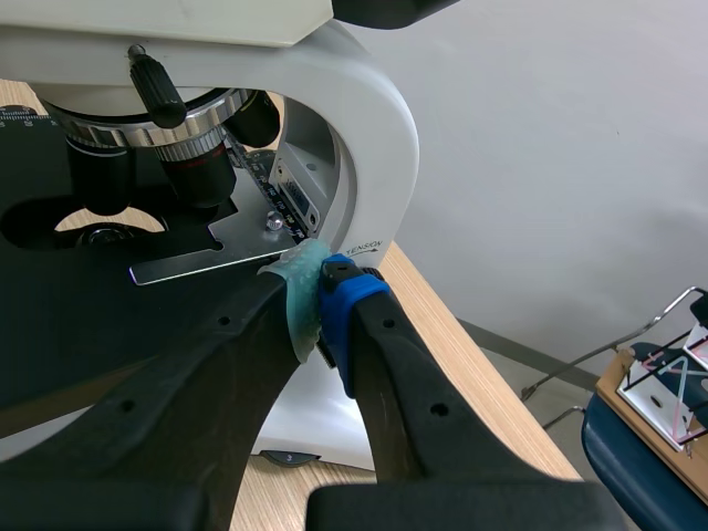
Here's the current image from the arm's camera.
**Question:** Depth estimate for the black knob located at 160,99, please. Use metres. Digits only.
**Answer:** 0.103

